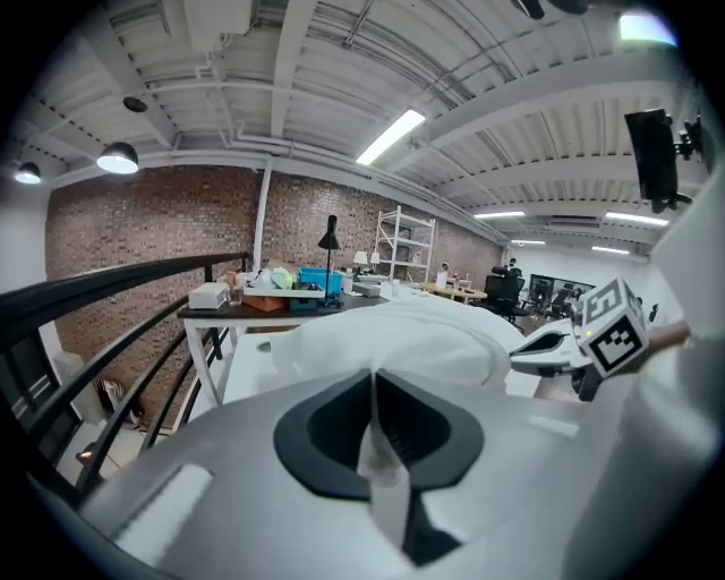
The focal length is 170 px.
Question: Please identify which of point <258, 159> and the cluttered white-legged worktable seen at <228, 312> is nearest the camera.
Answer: cluttered white-legged worktable seen at <228, 312>

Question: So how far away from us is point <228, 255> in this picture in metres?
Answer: 1.46

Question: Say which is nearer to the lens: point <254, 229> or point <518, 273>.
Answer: point <254, 229>

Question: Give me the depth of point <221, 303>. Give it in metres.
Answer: 0.70

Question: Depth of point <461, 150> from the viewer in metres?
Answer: 2.14

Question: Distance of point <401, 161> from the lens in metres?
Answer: 2.31

